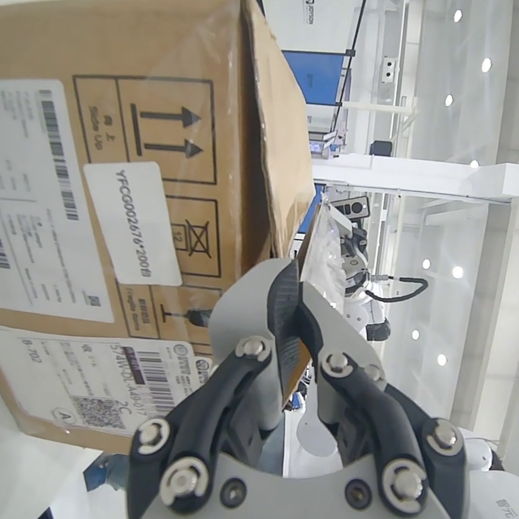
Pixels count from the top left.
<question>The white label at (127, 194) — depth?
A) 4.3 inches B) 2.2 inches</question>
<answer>A</answer>
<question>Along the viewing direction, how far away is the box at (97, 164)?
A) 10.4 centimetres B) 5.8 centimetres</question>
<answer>A</answer>
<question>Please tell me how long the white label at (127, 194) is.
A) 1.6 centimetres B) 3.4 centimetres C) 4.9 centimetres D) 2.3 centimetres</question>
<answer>C</answer>
